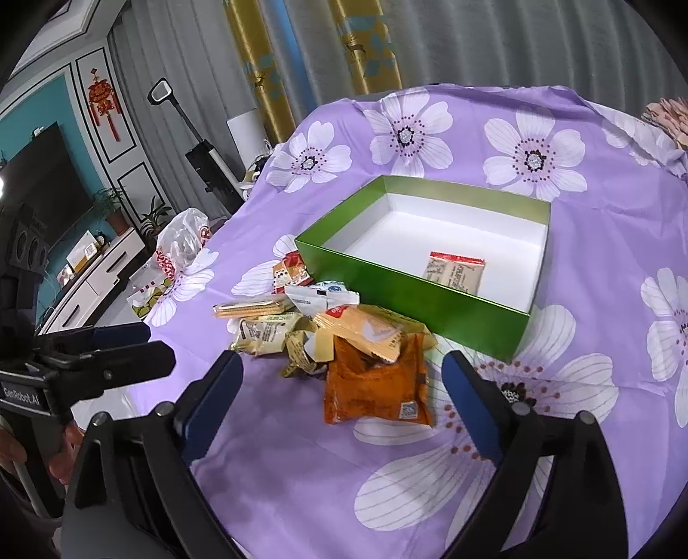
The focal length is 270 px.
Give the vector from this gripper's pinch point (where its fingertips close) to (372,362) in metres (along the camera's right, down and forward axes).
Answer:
(0.019, 0.026, 0.067)

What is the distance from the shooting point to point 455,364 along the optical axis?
9.5 centimetres

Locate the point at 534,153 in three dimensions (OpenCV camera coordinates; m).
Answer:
(0.379, -0.257, 0.382)

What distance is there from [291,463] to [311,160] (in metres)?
0.697

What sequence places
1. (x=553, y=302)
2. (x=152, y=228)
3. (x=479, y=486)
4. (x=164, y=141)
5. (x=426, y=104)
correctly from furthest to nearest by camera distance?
(x=152, y=228) > (x=164, y=141) > (x=426, y=104) > (x=553, y=302) > (x=479, y=486)

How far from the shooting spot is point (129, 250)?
60.76 inches

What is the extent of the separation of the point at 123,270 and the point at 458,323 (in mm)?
2237

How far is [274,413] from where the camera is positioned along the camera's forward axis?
0.726 ft

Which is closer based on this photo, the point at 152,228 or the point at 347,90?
the point at 347,90

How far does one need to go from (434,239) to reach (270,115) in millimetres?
1144

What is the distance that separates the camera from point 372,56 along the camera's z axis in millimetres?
722

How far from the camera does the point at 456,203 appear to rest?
34.3 cm

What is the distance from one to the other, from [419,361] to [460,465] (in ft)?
0.305

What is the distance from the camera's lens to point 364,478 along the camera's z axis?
0.159m

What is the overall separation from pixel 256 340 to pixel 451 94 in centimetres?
59.3

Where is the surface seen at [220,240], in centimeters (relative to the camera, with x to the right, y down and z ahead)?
(-27.4, -9.0, 52.8)

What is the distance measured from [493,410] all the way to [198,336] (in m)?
0.366

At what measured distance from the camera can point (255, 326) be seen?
26.2 cm

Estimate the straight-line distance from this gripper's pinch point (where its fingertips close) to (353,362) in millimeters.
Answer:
69

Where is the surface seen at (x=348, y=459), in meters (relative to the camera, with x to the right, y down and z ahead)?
(0.003, 0.141, 0.175)

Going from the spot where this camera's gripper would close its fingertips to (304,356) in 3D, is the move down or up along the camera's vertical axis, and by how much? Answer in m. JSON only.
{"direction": "down", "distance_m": 0.027}

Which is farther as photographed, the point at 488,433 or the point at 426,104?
the point at 426,104

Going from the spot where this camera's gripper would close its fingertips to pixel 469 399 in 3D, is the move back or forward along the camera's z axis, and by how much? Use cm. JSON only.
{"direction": "back", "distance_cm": 4.9}

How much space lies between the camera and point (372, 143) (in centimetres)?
57.6

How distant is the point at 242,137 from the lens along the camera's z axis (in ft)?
3.362

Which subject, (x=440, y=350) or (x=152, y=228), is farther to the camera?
(x=152, y=228)

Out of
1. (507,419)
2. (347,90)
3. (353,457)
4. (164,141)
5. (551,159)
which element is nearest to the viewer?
(507,419)
